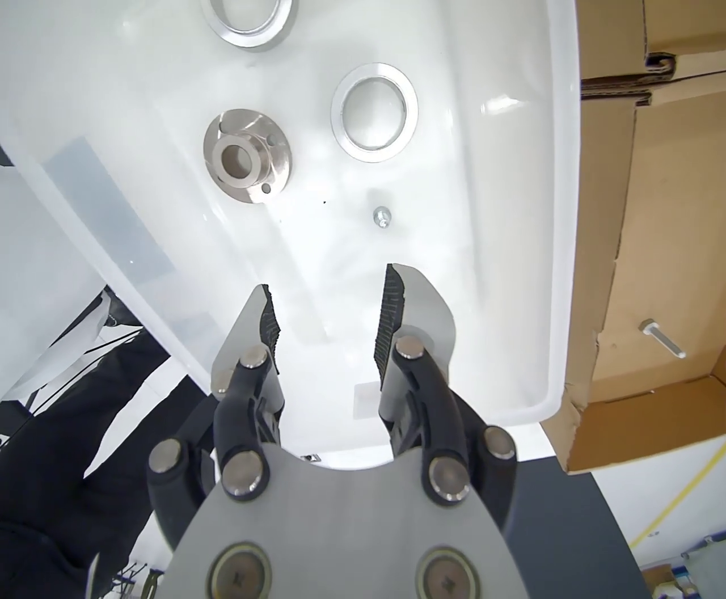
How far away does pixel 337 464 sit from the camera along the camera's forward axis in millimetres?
396

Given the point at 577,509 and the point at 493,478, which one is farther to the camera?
the point at 577,509

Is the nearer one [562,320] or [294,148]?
[562,320]

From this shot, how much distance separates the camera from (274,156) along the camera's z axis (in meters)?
0.17

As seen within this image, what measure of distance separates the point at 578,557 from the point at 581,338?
85.4 cm

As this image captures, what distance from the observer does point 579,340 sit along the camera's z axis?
17.9 centimetres

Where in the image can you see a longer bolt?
[661,340]

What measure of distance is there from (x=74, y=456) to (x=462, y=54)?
3.377 ft

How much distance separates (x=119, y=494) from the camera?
2.006 ft

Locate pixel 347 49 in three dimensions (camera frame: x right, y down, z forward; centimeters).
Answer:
(-0.2, -13.5, 14.6)

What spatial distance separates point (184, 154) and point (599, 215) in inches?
9.98

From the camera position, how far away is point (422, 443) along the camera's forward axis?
0.210ft

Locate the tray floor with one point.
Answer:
(499,256)

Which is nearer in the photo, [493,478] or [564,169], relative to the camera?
[493,478]

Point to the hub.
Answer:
(247, 157)

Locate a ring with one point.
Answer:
(373, 112)

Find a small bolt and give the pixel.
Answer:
[382,216]

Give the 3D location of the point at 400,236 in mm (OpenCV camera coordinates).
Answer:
(37, -41, 204)

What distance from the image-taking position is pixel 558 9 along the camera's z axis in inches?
2.72

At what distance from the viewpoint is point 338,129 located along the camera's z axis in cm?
16.0

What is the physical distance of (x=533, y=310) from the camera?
23.4 centimetres
